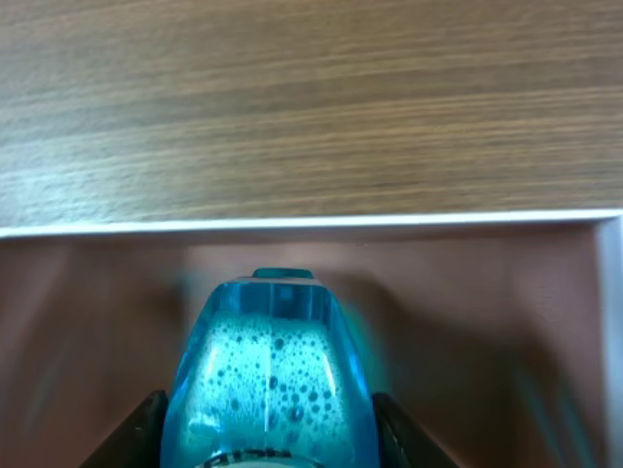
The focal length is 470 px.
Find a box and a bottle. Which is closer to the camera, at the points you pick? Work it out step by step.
Box: pixel (102, 350), depth ≈ 23.0 cm
Bottle: pixel (269, 431), depth ≈ 8.0 cm
Depths: 8.0 < 23.0
Closer: bottle
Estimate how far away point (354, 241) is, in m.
0.22
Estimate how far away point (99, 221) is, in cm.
23.7
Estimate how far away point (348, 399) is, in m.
0.08
